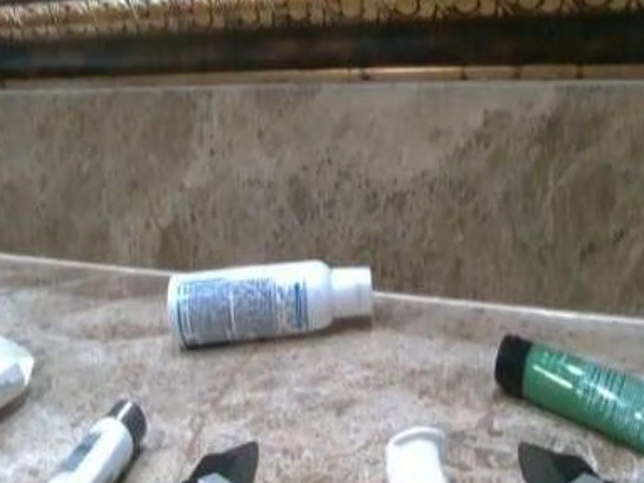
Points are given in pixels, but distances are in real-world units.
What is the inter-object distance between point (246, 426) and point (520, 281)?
0.688 ft

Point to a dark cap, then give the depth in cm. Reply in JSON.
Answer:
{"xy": [130, 418], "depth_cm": 29.1}

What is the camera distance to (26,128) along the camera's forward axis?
1.727ft

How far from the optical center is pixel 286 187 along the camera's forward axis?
439 millimetres

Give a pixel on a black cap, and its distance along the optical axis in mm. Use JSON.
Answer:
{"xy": [512, 366], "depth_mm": 299}

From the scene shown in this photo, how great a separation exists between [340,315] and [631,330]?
0.20 metres

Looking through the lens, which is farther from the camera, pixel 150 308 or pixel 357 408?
pixel 150 308

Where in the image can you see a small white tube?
[421, 473]

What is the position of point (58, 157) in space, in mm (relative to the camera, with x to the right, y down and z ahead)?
(-240, -57, 519)

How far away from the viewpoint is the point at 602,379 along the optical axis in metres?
0.27

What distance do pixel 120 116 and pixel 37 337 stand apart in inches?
6.03

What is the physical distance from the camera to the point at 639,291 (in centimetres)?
35.7

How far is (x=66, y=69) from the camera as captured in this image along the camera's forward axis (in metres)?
0.49

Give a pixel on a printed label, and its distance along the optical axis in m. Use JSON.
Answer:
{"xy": [261, 303], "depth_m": 0.371}

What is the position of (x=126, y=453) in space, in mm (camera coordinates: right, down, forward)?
(-99, 81, 280)

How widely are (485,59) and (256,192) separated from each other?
194 mm

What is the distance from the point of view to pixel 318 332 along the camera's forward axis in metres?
0.39

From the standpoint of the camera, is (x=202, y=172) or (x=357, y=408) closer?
(x=357, y=408)

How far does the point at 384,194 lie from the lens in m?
0.41

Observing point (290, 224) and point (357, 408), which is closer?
point (357, 408)

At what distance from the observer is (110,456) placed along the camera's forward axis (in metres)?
0.27
